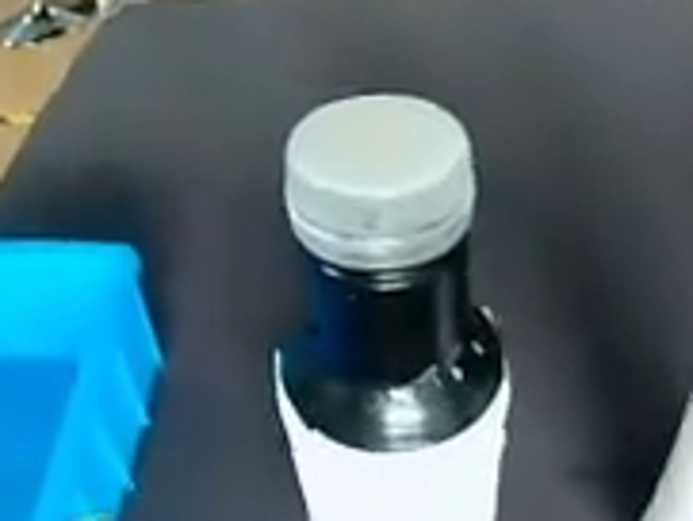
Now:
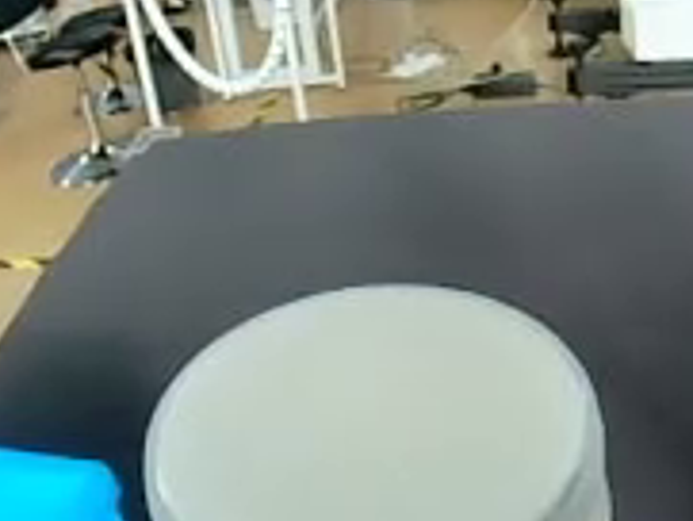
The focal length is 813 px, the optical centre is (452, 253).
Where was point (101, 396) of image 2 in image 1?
[97, 216]
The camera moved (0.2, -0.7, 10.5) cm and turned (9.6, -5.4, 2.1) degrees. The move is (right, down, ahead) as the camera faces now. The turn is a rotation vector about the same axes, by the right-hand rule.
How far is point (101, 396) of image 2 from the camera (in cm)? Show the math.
In image 1: (97, 216)
Lens distortion: too large to triangulate
Depth ~ 36.5 cm
